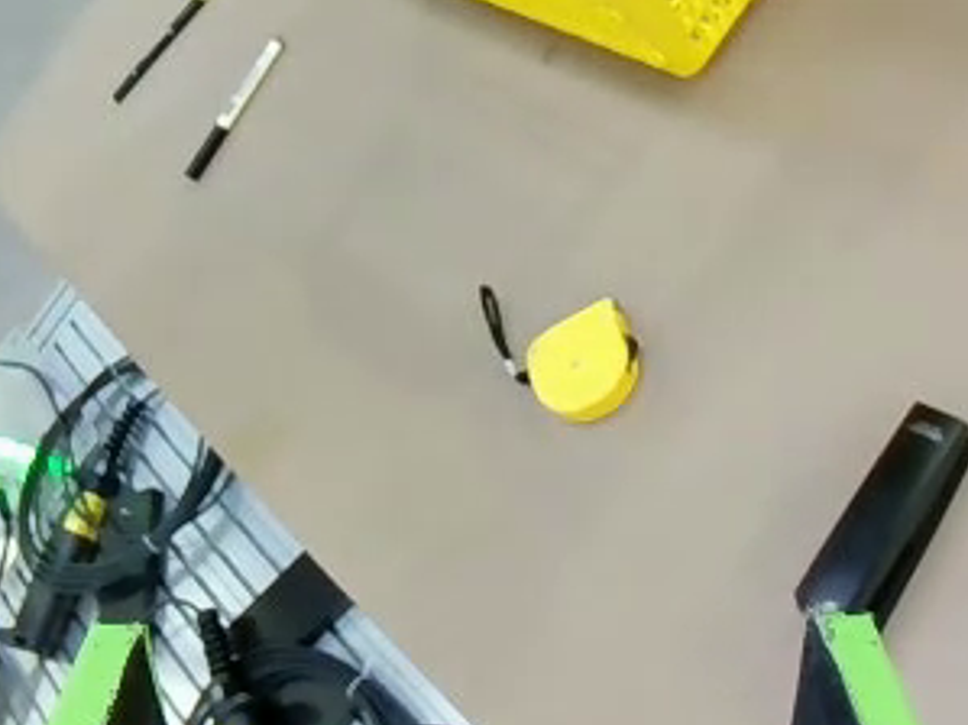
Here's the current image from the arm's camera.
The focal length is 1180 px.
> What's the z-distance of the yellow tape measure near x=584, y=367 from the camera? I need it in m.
0.640 m or so.
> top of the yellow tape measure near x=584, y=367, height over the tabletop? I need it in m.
It reaches 0.024 m.
